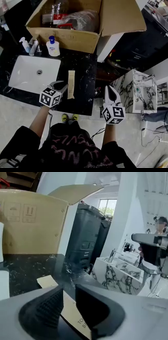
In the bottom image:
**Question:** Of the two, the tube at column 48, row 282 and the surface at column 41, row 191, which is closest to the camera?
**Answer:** the tube at column 48, row 282

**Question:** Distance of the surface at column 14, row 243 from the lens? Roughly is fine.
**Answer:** around 24 centimeters

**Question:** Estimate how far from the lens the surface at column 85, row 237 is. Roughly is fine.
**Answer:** around 98 centimeters

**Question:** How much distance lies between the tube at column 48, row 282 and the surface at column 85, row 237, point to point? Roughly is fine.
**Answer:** around 84 centimeters

